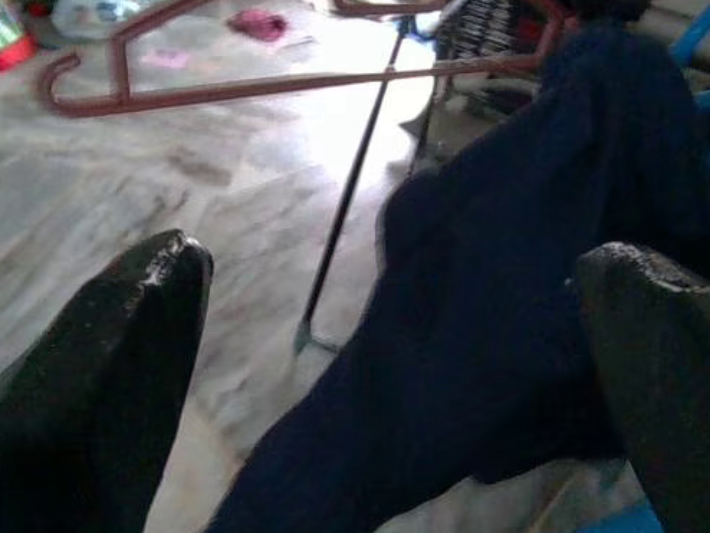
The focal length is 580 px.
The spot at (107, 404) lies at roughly 6.4 cm from the camera.
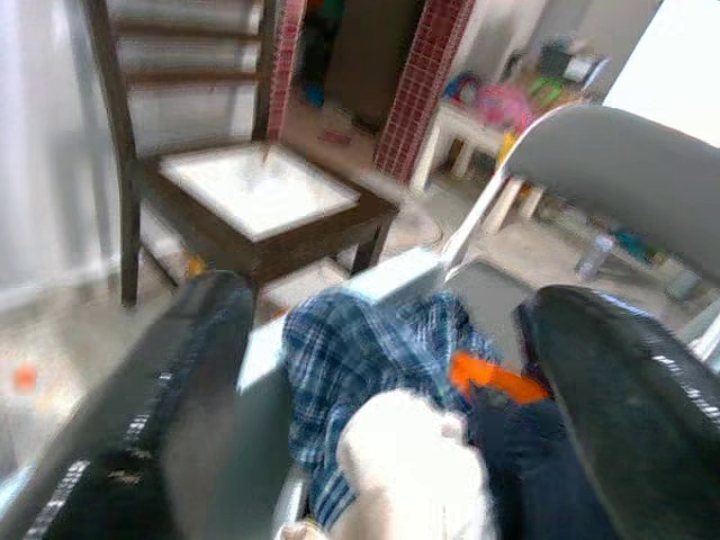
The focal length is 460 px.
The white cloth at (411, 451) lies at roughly 19.0 cm from the camera.
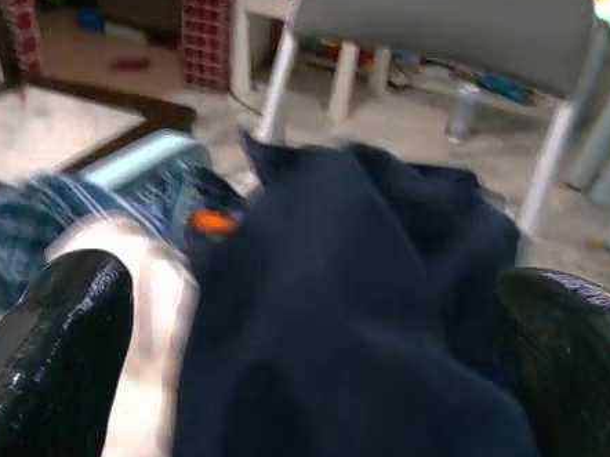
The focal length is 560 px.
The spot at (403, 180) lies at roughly 25.0 cm from the camera.
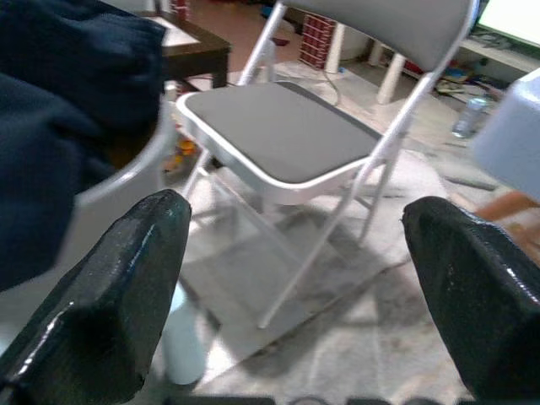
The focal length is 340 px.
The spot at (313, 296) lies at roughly 90.4 cm from the camera.
